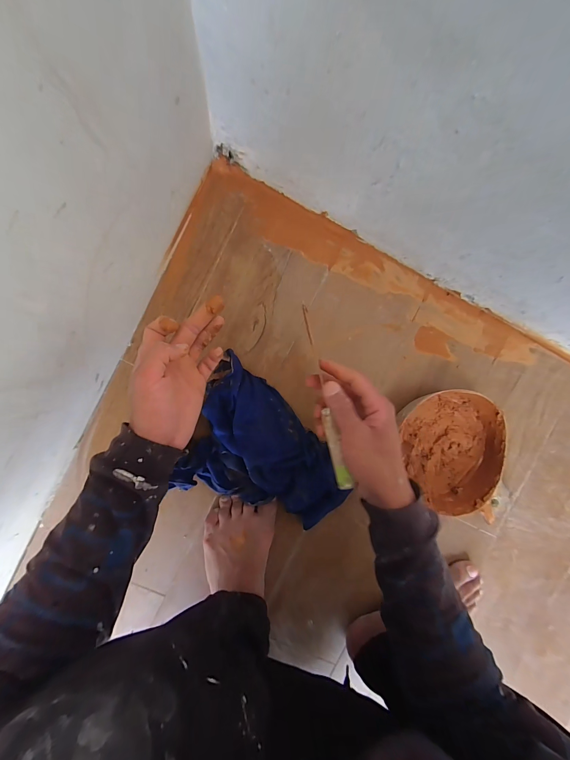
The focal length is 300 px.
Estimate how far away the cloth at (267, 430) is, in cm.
42.9
